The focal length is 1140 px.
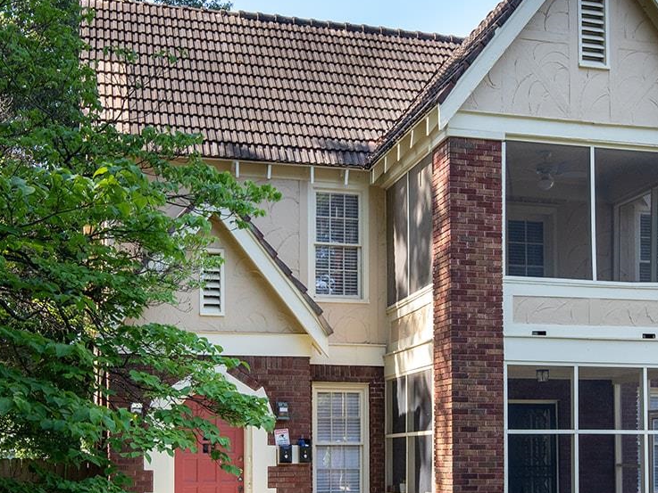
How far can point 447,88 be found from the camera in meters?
15.8

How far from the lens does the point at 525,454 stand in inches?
760

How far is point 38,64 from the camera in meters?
11.2

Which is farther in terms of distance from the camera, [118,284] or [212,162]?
[212,162]

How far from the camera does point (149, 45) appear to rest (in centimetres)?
2004

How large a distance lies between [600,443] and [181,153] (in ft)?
29.8

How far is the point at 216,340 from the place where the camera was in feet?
56.2

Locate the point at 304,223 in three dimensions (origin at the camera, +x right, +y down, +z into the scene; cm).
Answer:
(-39, -38, 1870)

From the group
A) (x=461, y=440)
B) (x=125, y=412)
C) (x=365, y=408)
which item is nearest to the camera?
(x=125, y=412)

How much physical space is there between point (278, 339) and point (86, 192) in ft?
30.0

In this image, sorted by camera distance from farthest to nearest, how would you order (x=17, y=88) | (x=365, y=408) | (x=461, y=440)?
(x=365, y=408)
(x=461, y=440)
(x=17, y=88)

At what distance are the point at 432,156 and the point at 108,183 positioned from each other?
30.0 feet

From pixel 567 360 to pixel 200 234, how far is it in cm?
606

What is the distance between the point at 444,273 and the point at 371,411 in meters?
3.55

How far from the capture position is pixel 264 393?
17174 mm

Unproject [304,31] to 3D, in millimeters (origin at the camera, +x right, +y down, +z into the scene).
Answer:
(-471, -4066, 21479)

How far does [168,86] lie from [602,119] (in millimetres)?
7174

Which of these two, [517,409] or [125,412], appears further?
[517,409]

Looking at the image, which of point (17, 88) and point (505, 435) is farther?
point (505, 435)

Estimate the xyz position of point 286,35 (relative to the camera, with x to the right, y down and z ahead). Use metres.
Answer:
(-0.80, -3.95, 21.23)

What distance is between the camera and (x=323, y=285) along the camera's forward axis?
18.9 m

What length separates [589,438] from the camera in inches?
773

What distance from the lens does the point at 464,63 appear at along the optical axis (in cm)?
1597
